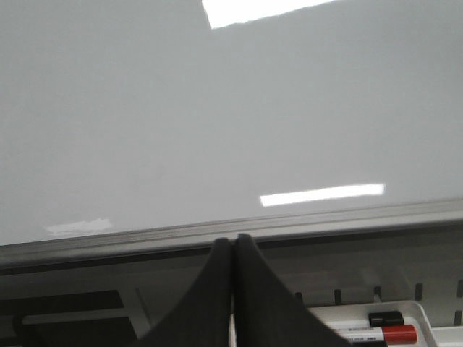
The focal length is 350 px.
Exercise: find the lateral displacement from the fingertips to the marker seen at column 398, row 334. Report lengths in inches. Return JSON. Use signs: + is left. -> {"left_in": -6.2}
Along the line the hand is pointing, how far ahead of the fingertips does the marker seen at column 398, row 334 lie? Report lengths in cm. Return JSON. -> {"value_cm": 16.3}
